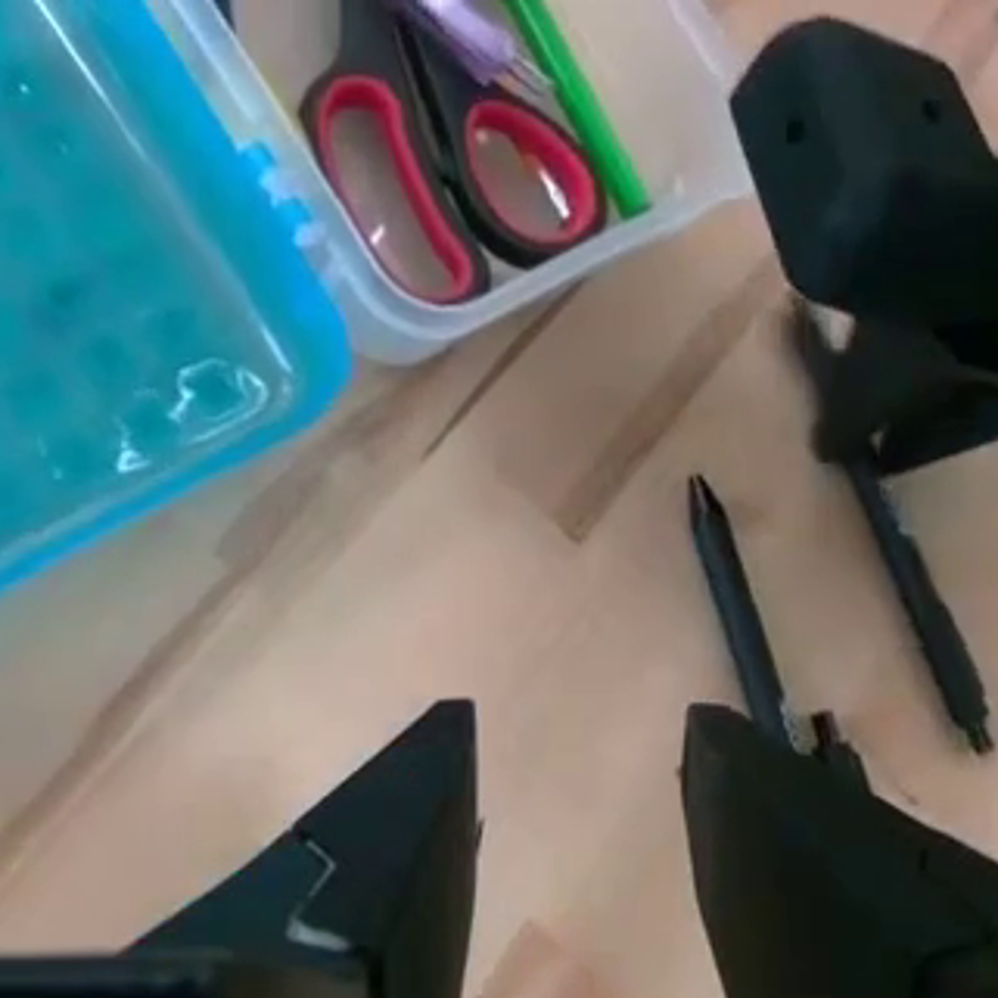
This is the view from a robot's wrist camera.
The horizontal direction the scissors at (396,79) must move in the image to reach the thin green plastic pen at (595,129) is right.
The vertical direction in the image that takes the gripper toward the thin green plastic pen at (595,129) is up.
